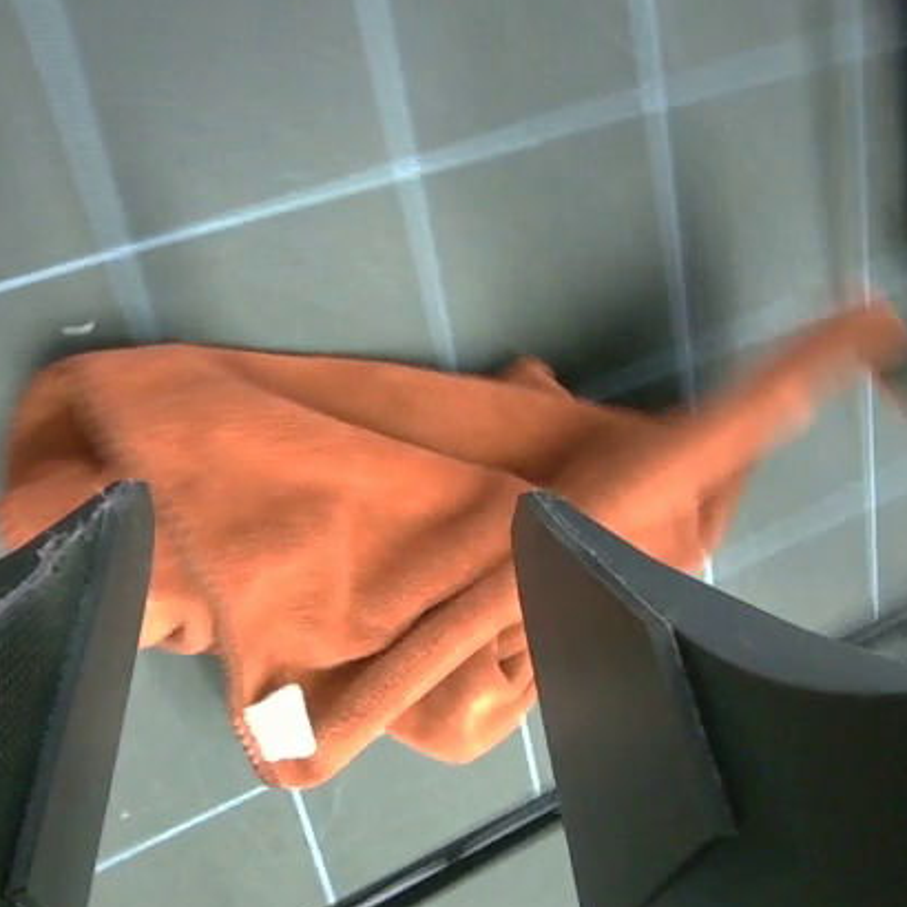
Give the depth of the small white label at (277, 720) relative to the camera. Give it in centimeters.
29.5 centimeters
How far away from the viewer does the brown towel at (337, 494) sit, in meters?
0.285 meters
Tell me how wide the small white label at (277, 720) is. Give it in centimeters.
2.0 centimeters
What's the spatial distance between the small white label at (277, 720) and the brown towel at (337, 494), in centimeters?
8.1 centimeters
